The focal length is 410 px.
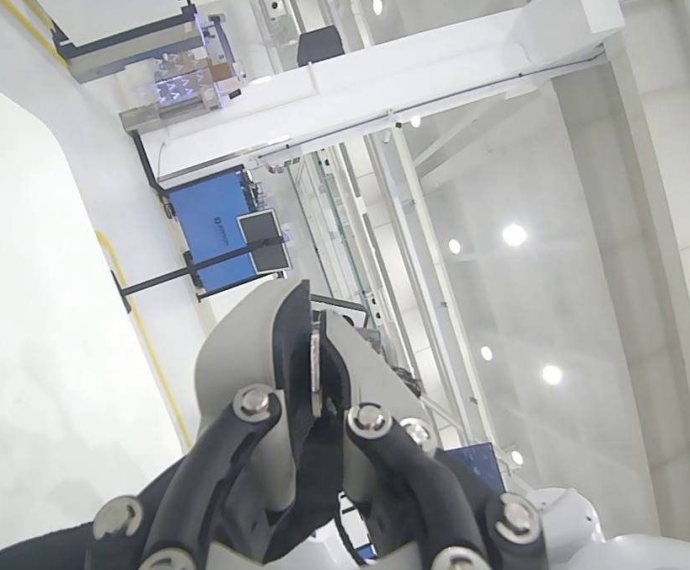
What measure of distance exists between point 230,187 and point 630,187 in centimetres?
424.1

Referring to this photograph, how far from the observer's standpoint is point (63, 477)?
33.8 centimetres

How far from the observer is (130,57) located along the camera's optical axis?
10.588 ft

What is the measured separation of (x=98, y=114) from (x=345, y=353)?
4.402 metres

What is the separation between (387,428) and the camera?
91 millimetres

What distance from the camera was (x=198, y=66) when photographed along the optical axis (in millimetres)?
4203

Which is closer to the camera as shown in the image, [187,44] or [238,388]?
[238,388]

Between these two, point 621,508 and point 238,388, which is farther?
point 621,508

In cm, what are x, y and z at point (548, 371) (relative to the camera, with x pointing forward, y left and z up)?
(537.3, -267.2, -113.4)

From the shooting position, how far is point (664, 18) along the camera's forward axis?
372.6cm

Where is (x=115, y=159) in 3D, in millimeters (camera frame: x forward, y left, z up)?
(3546, 2089, 1146)

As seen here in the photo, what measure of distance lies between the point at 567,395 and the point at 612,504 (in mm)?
1502

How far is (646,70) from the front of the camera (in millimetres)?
3739

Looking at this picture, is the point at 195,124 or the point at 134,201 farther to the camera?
the point at 195,124

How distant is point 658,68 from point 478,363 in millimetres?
4060

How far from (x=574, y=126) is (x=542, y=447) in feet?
13.788

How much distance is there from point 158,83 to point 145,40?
3.385ft

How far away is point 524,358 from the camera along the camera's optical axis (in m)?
5.605

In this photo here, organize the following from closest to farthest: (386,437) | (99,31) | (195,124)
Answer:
(386,437), (99,31), (195,124)

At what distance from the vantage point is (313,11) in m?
5.460

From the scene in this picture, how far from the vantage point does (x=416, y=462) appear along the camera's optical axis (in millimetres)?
84

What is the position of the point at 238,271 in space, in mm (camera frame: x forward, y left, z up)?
(4476, 1199, 155)

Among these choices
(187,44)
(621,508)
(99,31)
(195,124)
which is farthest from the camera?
(621,508)
